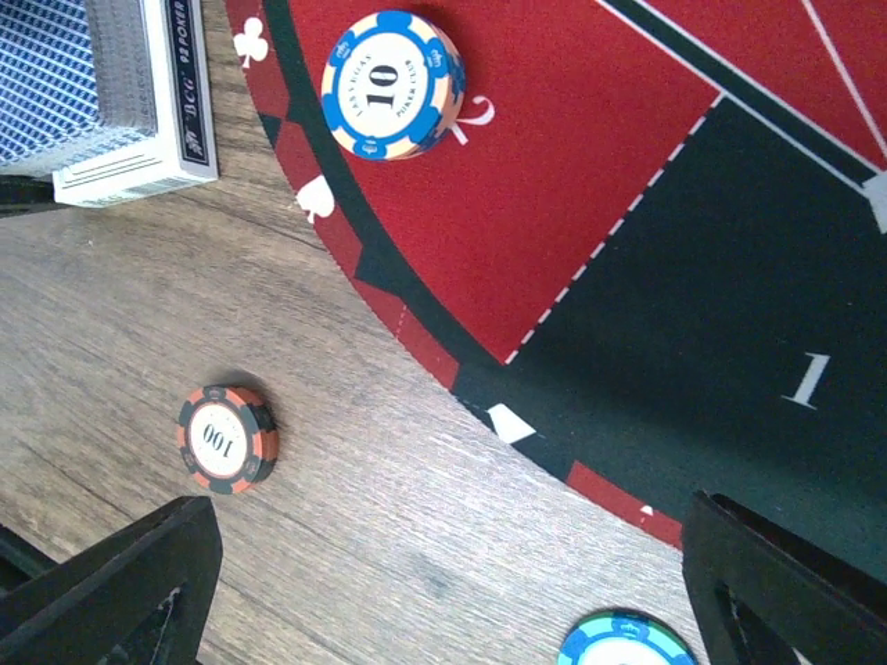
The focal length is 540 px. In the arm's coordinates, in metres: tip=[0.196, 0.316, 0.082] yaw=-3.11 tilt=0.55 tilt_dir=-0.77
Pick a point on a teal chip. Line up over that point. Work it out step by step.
Teal chip: at (627, 643)
Where the gripper would land: (538, 440)
Gap right in the picture ~ 0.025 m
Gap up in the picture ~ -0.056 m
Picture right, in the arm's axes = (cos(yaw), sin(yaw)) = (cos(-3.11), sin(-3.11)) = (-1.000, -0.032)
Picture up, in the arm's axes = (-sin(yaw), cos(yaw)) = (0.032, -1.000)
Move = gap right * picture right + gap up * picture up = 0.025 * (-1.000, -0.032) + (-0.056) * (0.032, -1.000) = (-0.027, 0.055) m
Target = tip + move = (0.196, 0.316) + (-0.027, 0.055) = (0.169, 0.371) m
Distance to move = sqrt((-0.027)**2 + 0.055**2) = 0.061 m
Already lined up (within 0.02 m)? 0.061 >= 0.02, so no
